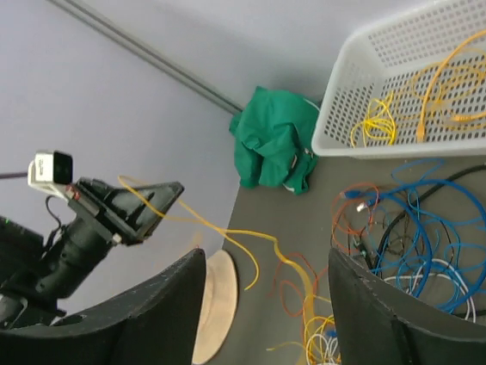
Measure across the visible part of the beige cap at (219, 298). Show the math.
Physical size: about 26.2 cm
Endpoints: (210, 359), (226, 252)
Apparent size = sqrt((226 - 210)^2 + (359 - 252)^2) = 108 px
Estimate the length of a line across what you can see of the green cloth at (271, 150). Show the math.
Physical size: about 20.9 cm
Endpoints: (267, 185), (280, 91)
Apparent size = sqrt((280 - 267)^2 + (185 - 91)^2) = 95 px
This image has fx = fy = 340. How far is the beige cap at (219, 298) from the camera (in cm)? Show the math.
Depth = focal length * physical size / apparent size = 340 * 26.2 / 108 = 82.5 cm
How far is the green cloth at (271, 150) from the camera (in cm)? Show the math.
Depth = focal length * physical size / apparent size = 340 * 20.9 / 95 = 74.8 cm
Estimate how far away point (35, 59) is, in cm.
72.3
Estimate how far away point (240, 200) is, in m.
0.949
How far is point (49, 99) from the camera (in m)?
0.739
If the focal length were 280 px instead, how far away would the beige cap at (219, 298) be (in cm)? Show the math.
Depth = focal length * physical size / apparent size = 280 * 26.2 / 108 = 67.9 cm
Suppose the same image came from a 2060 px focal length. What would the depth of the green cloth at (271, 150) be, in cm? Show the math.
Depth = focal length * physical size / apparent size = 2060 * 20.9 / 95 = 453.2 cm
